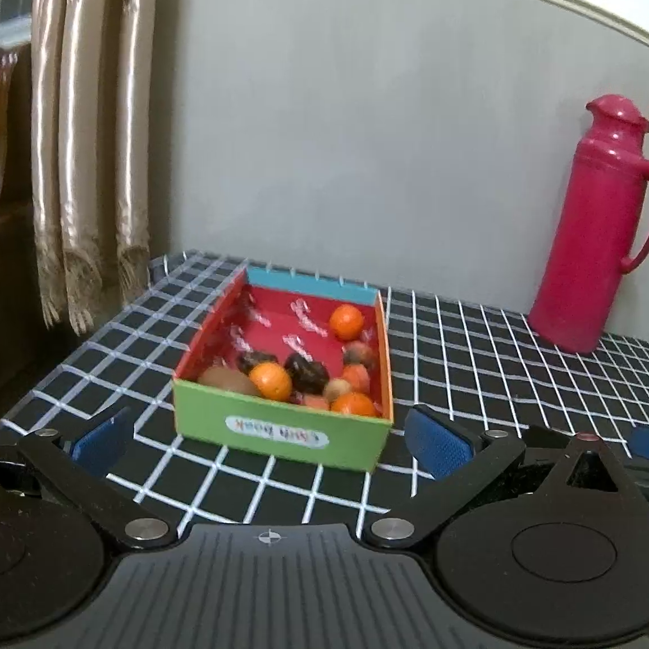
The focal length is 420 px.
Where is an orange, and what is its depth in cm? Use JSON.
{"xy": [346, 323], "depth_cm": 47.0}
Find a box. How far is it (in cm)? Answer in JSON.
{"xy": [277, 312], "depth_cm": 52.0}
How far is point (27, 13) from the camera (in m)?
0.832
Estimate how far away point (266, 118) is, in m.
0.628
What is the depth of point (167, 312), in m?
0.510
